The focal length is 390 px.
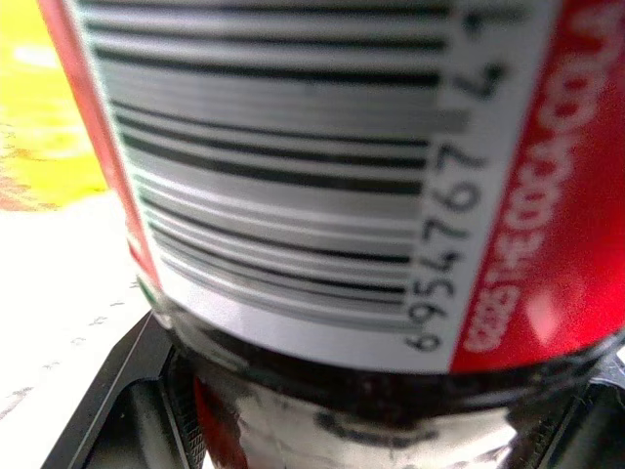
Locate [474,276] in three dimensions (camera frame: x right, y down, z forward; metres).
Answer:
(0.018, 0.004, 0.043)

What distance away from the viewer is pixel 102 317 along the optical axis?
0.175 m

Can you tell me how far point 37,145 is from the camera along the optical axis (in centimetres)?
20.2

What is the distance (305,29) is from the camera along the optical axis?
0.033 metres

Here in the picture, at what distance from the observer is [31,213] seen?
221mm

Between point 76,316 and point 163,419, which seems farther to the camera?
point 76,316

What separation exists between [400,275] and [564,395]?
3.7 centimetres

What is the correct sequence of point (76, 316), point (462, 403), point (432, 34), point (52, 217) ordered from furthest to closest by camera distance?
point (52, 217), point (76, 316), point (462, 403), point (432, 34)

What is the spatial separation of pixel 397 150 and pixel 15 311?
0.203 meters

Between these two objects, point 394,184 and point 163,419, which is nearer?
point 394,184

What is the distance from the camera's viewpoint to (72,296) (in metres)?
0.183

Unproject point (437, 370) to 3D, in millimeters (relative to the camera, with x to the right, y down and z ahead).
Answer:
(16, 17, 50)

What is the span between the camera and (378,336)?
4.7 cm

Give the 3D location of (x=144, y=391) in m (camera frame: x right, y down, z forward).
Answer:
(-0.027, 0.025, 0.061)

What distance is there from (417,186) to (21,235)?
240 millimetres

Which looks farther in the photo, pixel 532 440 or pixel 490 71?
pixel 532 440

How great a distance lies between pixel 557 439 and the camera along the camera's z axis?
64 mm

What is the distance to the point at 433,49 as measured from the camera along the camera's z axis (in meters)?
0.033

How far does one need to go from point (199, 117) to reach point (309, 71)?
1.3cm

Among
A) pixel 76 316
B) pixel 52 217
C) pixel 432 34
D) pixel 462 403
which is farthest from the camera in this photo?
pixel 52 217

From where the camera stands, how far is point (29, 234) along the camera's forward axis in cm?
20.9

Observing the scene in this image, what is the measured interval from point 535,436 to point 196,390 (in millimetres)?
59

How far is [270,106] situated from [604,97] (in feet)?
0.100
